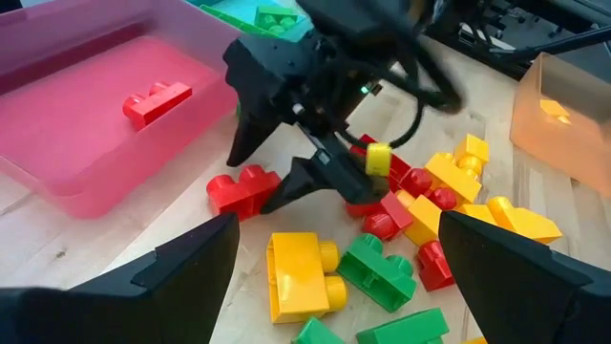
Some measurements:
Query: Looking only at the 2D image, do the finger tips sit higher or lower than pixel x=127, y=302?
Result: The finger tips are higher in the 2D image.
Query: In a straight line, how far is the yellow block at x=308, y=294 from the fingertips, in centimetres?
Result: 14.4 cm from the fingertips.
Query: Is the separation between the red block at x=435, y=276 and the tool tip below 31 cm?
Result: yes
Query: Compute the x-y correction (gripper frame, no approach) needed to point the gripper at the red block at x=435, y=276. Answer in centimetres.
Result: Move 10.7 cm right and 13.0 cm down.
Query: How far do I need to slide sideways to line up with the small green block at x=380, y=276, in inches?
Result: From here, 2.0 in right.
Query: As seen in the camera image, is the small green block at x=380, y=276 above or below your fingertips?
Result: In the camera image, the small green block at x=380, y=276 is below the fingertips.
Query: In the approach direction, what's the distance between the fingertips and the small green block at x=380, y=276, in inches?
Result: 4.6 in more.
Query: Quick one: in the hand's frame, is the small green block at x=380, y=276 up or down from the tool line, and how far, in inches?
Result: It's 4.4 in down.
